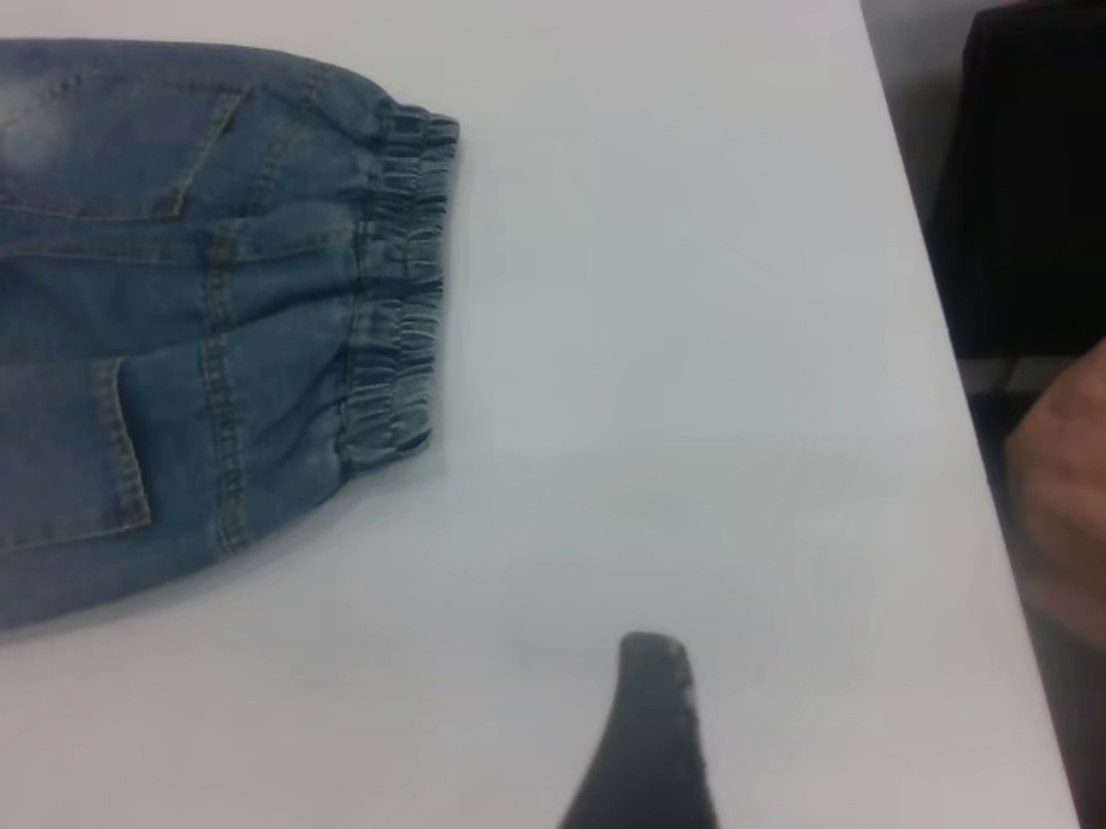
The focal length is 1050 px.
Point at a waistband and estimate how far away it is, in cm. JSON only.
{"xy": [398, 296], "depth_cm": 50.9}
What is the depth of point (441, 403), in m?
0.485
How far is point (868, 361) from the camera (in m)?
0.490
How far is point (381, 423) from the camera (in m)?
0.462
